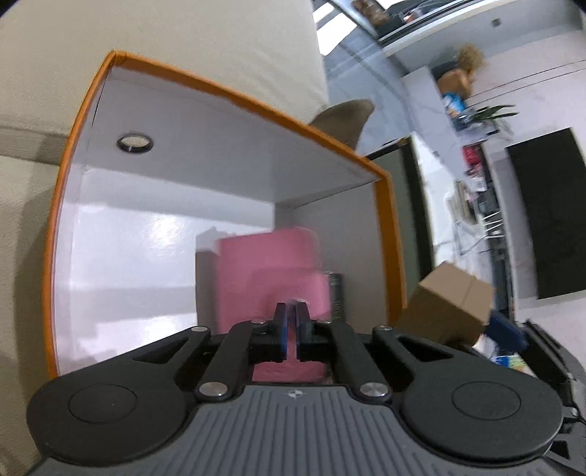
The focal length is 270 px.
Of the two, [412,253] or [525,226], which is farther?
[525,226]

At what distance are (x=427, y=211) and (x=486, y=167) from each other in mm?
1649

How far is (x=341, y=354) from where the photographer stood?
0.075 metres

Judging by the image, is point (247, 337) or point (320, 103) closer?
point (247, 337)

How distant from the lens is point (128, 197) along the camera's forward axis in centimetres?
15.8

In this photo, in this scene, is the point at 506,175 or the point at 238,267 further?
the point at 506,175

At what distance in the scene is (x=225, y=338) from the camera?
8.5cm

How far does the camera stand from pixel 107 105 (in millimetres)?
90

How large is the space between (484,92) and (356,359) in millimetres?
2629

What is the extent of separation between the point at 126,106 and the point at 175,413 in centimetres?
12.4

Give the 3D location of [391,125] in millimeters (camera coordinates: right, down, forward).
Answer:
(613, -781, 1577)

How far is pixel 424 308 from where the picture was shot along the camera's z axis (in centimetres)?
12.9

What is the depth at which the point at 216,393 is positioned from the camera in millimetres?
57

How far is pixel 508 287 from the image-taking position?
5.022 ft

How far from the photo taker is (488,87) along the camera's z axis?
1629mm

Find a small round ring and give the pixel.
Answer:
(134, 142)

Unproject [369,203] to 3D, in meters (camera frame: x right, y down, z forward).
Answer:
(0.060, -0.036, 0.218)

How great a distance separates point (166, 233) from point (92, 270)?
0.194ft
